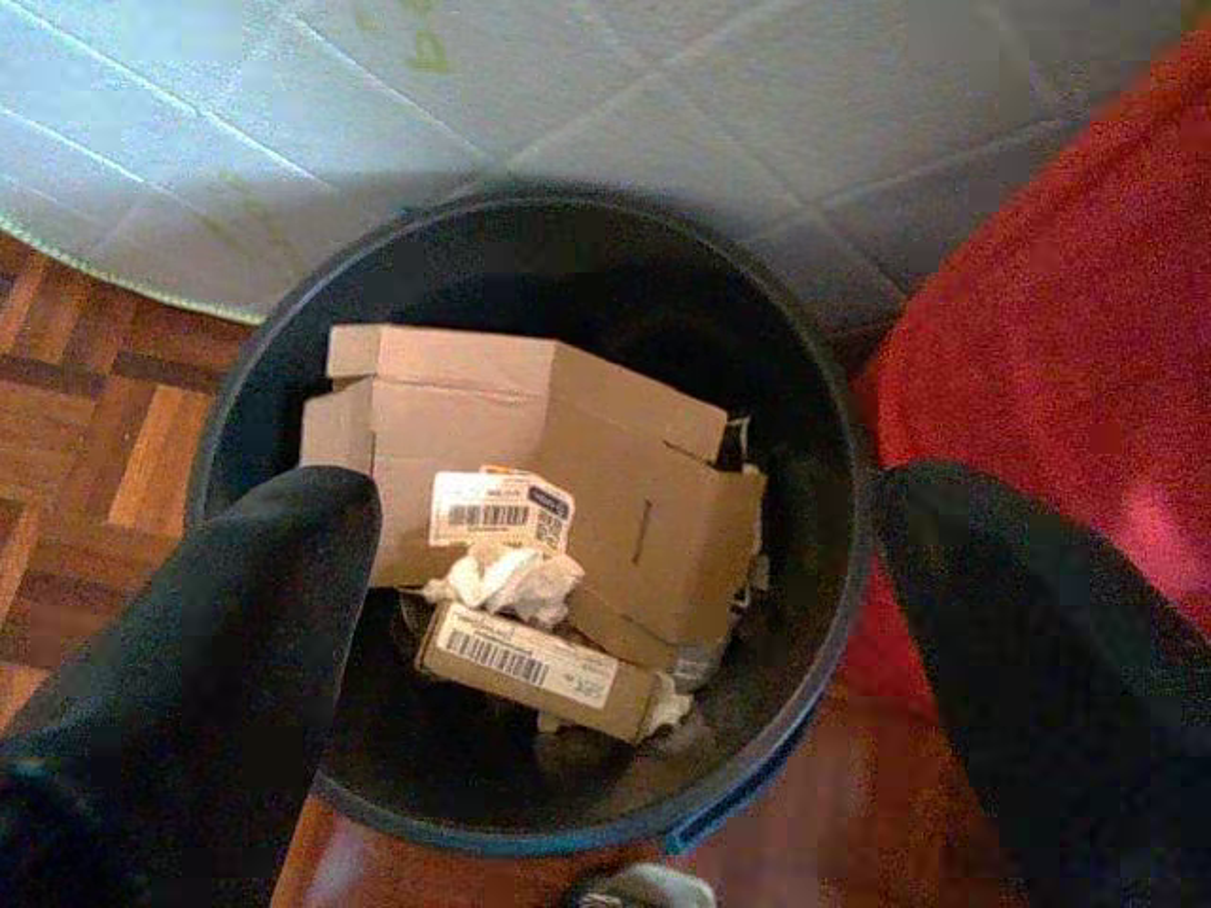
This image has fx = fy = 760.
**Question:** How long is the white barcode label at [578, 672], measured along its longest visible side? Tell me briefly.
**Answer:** The longest side of the white barcode label at [578, 672] is approximately 9.9 cm.

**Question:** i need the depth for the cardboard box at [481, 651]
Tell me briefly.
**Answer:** The range from the camera to the cardboard box at [481, 651] is 41.7 cm.

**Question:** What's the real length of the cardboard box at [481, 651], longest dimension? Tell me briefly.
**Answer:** The object referred to as the cardboard box at [481, 651] is roughly 13.2 cm long.

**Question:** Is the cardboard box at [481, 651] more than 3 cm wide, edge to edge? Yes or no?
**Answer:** yes

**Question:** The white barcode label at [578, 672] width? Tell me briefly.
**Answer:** Width-wise, the white barcode label at [578, 672] comes in at 2.7 cm.

